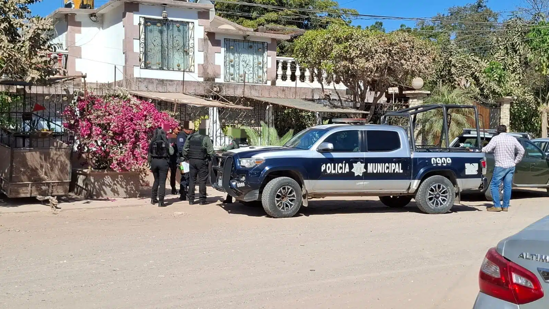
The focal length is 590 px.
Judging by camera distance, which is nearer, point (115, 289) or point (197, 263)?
point (115, 289)

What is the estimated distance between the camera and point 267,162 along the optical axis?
35.9 feet

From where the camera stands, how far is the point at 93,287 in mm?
6242

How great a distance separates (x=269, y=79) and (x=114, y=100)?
7.59 meters

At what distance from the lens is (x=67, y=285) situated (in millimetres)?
6316

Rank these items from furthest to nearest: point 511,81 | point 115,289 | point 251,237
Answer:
point 511,81
point 251,237
point 115,289

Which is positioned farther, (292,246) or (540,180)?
(540,180)

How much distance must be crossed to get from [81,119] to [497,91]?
18060 millimetres

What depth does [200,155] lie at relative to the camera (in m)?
12.5

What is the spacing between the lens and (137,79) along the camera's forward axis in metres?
17.2

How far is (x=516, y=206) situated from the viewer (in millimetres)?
13820

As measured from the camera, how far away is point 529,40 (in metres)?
27.0

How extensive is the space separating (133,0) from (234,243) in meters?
11.0

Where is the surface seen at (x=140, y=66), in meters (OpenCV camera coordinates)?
(-4.01, -2.63, 17.66)

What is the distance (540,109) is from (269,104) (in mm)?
13689

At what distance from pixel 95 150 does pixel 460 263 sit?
327 inches

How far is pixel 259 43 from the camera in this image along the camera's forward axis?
1955 centimetres

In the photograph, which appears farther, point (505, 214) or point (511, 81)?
point (511, 81)

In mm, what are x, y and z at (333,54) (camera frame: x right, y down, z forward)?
(1782, -3021, 17812)

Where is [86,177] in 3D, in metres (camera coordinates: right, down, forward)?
(-4.20, 0.51, 13.24)

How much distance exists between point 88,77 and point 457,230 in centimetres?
1325

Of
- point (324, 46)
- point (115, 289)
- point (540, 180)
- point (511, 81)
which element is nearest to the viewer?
point (115, 289)

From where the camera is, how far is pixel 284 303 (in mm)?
5875
